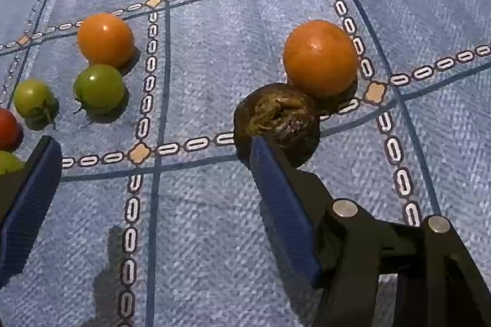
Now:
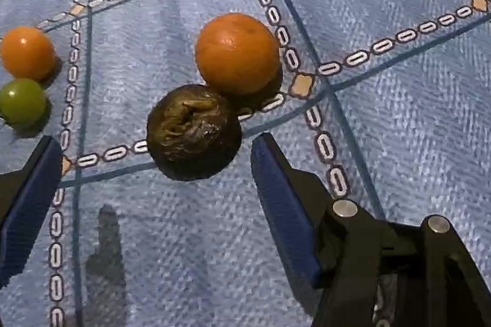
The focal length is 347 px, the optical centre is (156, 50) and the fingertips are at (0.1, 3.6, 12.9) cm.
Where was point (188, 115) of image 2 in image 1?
[280, 112]
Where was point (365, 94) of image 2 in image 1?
[429, 106]
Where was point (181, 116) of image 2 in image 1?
[274, 112]
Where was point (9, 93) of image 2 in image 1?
[89, 78]
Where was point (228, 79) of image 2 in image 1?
[316, 82]
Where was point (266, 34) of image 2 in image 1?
[347, 42]
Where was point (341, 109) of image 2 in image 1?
[409, 117]
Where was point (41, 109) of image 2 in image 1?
[120, 96]
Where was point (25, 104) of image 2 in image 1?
[104, 89]
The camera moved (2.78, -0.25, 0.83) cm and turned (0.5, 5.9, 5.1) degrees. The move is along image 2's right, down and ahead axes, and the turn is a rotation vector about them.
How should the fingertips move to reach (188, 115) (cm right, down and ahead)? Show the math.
Match in image 1: (280, 112)
Lens distortion: too large to triangulate
Depth: about 13.9 cm
Right of the camera = (x - centre x) * depth / focal length = (188 - 156) * 13.9 / 347 = 1.3 cm
Down from the camera = (y - centre y) * depth / focal length = (115 - 50) * 13.9 / 347 = 2.6 cm
From the fingertips = (right, down, depth) - fingertips = (1.3, 2.6, 13.9) - (0.1, 3.6, 12.9) = (1.2, -1.0, 1.0) cm
Between the fingers? maybe
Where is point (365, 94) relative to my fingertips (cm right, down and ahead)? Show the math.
Match in image 1: (429, 106)
Lens distortion: too large to triangulate
Depth: about 13.1 cm
Right of the camera: about 9.1 cm
Down from the camera: about 1.9 cm
From the fingertips = (right, down, depth) - fingertips = (9.1, 1.9, 13.1) - (0.1, 3.6, 12.9) = (9.0, -1.7, 0.2) cm
Between the fingers? no
